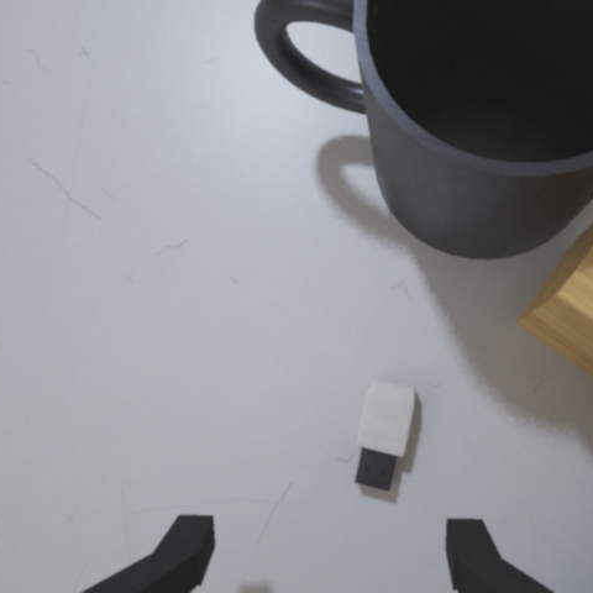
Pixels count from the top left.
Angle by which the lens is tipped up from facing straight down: 15°
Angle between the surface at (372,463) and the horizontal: 0°
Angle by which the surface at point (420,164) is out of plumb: 0°
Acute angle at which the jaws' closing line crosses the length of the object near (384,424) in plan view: 77°
